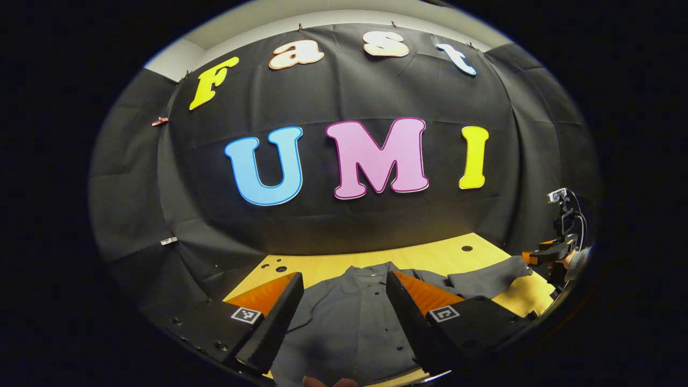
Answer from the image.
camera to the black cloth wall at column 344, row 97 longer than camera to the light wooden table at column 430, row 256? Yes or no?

No

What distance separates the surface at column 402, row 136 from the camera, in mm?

545 millimetres

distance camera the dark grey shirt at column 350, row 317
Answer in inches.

13.5 inches

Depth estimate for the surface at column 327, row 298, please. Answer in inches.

17.8 inches

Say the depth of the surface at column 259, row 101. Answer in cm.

51.8 centimetres

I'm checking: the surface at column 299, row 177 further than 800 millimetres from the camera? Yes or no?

No

